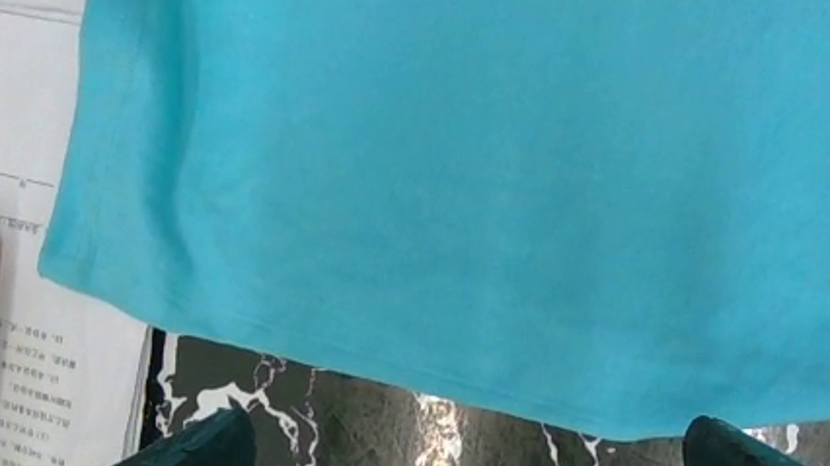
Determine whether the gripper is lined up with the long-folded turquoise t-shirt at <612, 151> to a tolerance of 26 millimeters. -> no
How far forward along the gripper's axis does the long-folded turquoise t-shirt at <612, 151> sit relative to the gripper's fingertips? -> About 12.8 centimeters, forward only.
